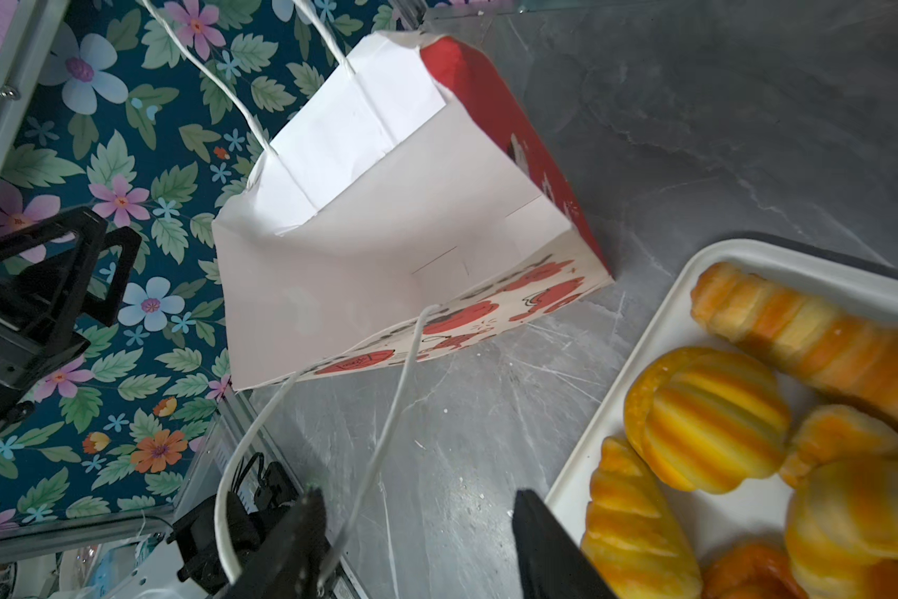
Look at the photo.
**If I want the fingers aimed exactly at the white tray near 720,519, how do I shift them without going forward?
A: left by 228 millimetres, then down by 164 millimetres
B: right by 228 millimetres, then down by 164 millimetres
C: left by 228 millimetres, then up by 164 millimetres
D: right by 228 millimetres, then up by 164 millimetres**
B

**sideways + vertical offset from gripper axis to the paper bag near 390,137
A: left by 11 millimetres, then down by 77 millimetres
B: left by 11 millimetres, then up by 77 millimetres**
B

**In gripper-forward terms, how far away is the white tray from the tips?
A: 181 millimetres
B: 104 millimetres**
B

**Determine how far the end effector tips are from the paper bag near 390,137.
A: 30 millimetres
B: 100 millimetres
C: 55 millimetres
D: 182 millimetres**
D

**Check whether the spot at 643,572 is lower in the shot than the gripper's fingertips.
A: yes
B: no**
A

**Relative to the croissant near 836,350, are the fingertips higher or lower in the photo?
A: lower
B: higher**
A

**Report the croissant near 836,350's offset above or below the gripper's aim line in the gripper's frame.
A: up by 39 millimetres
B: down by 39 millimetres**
B

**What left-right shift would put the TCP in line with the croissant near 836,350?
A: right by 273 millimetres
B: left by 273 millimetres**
A

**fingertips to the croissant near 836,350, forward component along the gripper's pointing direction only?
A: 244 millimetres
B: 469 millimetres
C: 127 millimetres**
C

